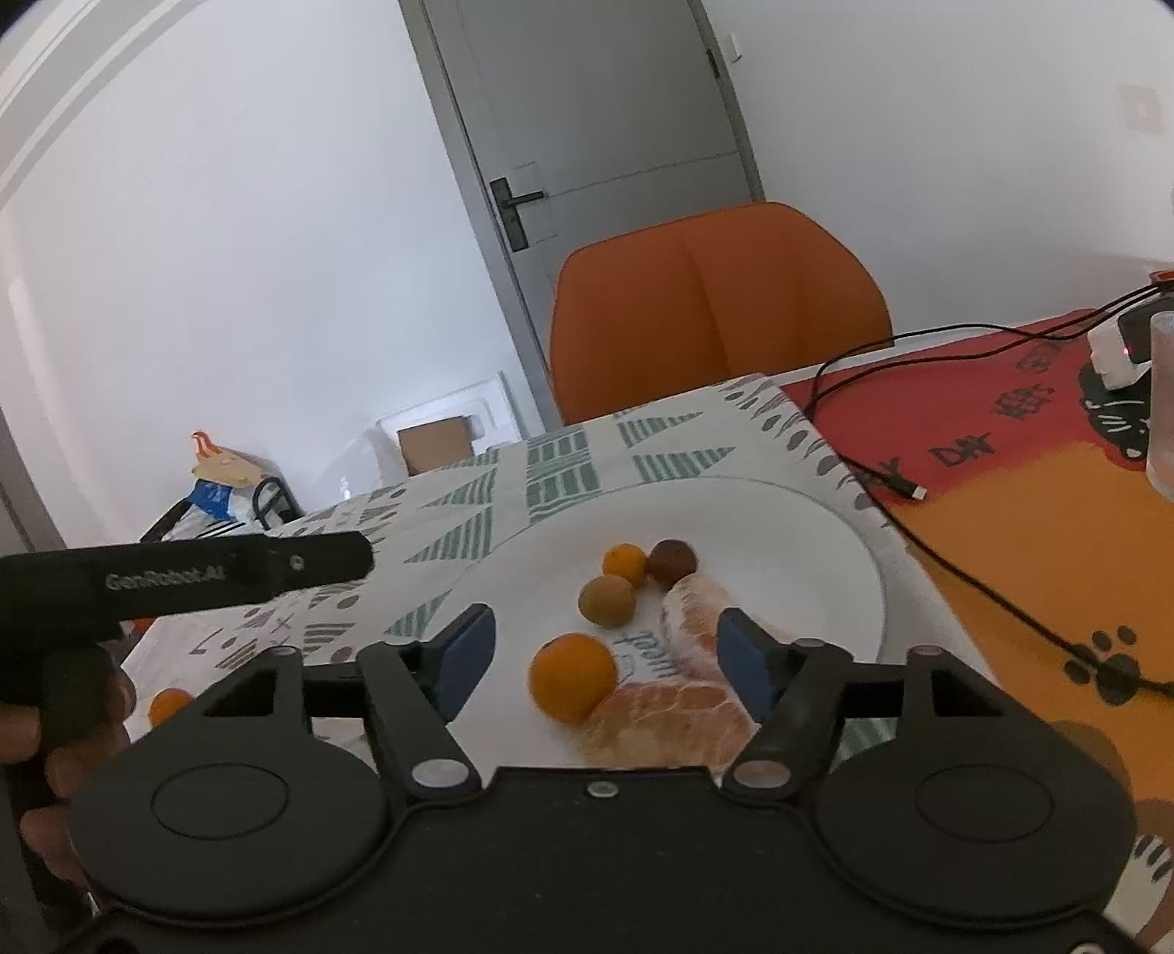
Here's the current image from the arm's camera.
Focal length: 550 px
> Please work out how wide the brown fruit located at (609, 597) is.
about 2.7 centimetres
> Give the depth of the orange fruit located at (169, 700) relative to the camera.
about 25.9 centimetres
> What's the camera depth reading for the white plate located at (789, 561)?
about 24.2 centimetres
